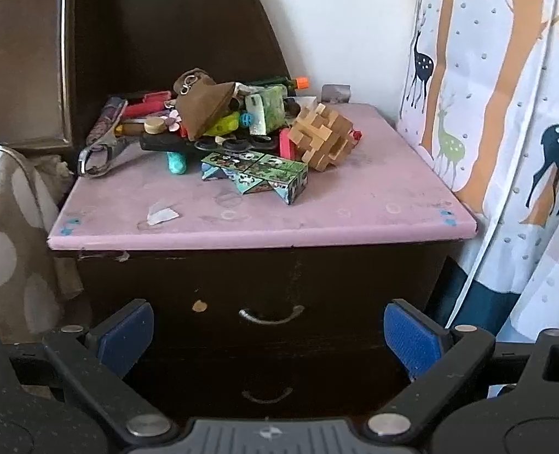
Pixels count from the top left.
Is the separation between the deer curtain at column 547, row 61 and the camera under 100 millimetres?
No
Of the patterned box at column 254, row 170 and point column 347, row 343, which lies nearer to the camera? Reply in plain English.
The patterned box at column 254, row 170.
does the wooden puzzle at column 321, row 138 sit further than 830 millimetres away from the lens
No
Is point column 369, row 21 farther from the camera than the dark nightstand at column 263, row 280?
Yes
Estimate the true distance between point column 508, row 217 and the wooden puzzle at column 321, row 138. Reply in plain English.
Around 241 millimetres, point to point.
